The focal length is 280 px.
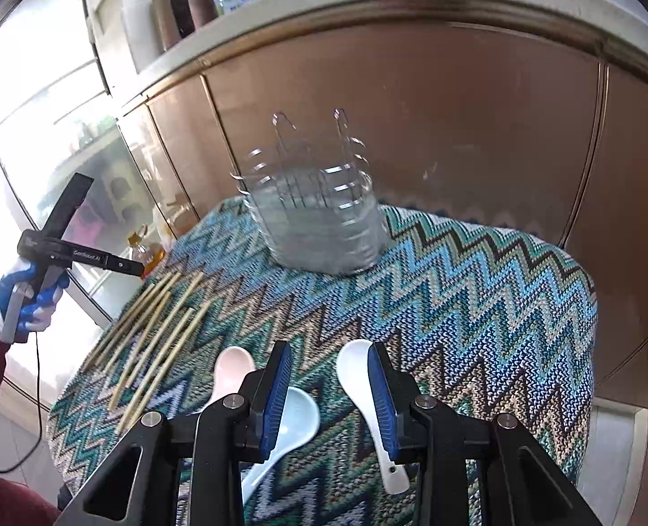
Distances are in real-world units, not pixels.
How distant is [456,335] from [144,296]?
42.1cm

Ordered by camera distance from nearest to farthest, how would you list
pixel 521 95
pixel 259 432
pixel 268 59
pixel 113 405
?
pixel 259 432 < pixel 521 95 < pixel 113 405 < pixel 268 59

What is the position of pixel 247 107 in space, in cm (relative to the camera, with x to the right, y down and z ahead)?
(-12.3, -25.3, 38.5)

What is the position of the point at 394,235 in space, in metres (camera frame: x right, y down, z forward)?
(0.089, -0.035, 0.341)

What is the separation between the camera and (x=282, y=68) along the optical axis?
1.013 feet

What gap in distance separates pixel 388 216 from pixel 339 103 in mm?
167

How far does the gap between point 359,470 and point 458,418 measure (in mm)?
154

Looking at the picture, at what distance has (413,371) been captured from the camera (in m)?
0.215

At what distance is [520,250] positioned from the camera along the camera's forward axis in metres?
0.265

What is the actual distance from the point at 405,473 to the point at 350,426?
6.0cm

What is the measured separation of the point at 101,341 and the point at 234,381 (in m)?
0.277

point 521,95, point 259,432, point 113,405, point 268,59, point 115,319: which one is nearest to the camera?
point 259,432

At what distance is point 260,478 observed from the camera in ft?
0.557

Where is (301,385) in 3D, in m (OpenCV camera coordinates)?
(-0.020, 0.108, 0.228)

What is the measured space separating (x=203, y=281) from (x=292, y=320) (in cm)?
15.8

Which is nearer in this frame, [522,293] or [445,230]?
[522,293]

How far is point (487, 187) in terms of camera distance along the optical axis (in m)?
0.291

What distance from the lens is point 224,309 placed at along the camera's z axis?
1.026 ft

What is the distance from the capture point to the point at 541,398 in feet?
0.517

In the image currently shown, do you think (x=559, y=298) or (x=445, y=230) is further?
(x=445, y=230)

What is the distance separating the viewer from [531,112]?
197mm

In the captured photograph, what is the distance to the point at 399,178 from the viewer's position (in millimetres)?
356
